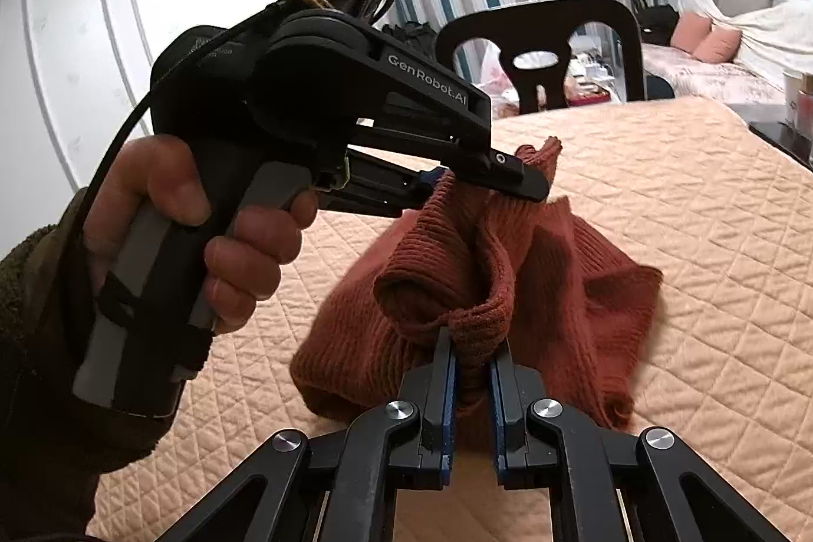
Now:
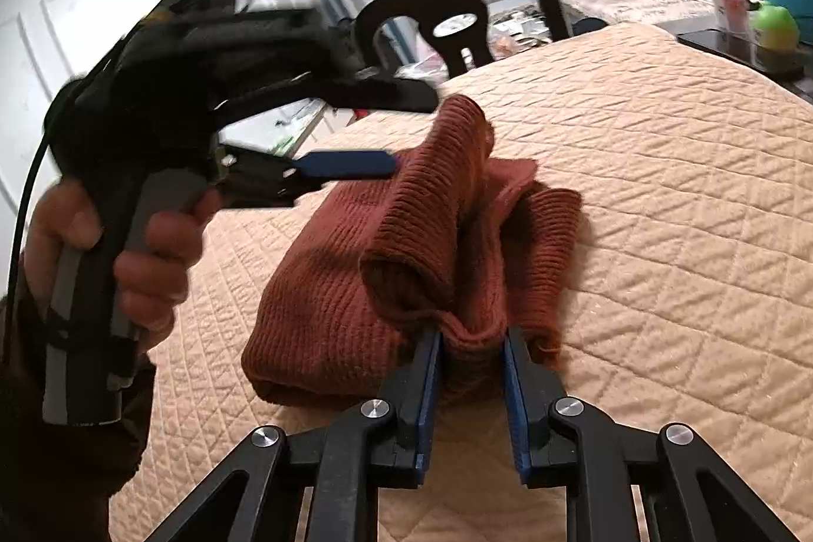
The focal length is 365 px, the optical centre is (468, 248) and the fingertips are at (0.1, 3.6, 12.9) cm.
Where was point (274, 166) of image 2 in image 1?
[389, 177]
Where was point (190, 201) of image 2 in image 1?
[289, 199]
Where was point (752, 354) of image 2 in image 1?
[782, 442]
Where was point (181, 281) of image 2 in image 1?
[272, 280]
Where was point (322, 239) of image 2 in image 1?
[385, 256]
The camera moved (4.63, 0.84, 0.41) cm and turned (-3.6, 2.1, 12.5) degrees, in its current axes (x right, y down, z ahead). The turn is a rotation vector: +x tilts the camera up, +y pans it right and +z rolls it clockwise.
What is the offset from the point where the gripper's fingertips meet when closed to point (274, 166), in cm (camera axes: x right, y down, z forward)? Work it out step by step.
Match in image 1: (389, 177)
Lens distortion: too large to triangulate
Depth by eye ≈ 17.0 cm
Right of the camera ≈ -10.3 cm
Down from the camera ≈ -4.3 cm
From the fingertips = (right, down, depth) − fingertips = (-10.3, -4.3, 17.0) − (0.1, 3.6, 12.9) = (-10.4, -7.9, 4.1) cm
Would the fingertips close on that exact spot? no
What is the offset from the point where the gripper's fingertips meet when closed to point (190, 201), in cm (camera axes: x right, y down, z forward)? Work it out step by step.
Match in image 1: (289, 199)
Lens distortion: too large to triangulate
Depth by eye ≈ 11.6 cm
Right of the camera ≈ -11.3 cm
Down from the camera ≈ -1.9 cm
From the fingertips = (right, down, depth) − fingertips = (-11.3, -1.9, 11.6) − (0.1, 3.6, 12.9) = (-11.4, -5.5, -1.3) cm
Would the fingertips close on that exact spot? no
